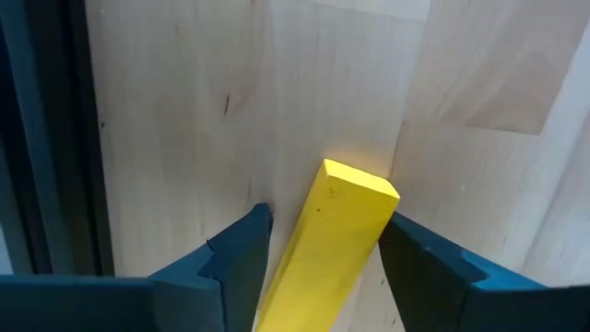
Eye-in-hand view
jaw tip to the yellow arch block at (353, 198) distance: 0.026 m.
